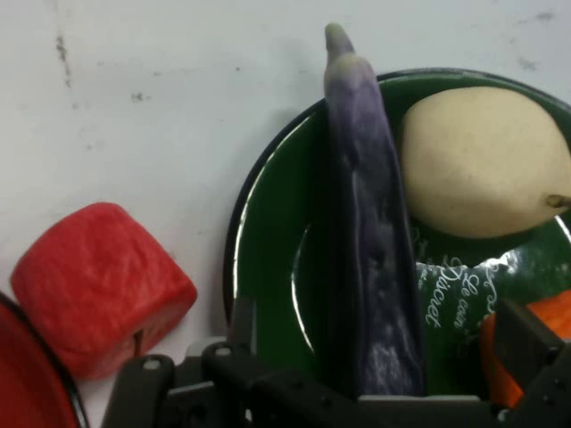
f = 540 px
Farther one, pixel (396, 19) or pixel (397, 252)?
pixel (396, 19)
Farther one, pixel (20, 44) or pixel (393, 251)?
pixel (20, 44)
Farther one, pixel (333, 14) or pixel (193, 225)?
pixel (333, 14)
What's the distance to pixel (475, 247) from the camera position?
11.3 inches
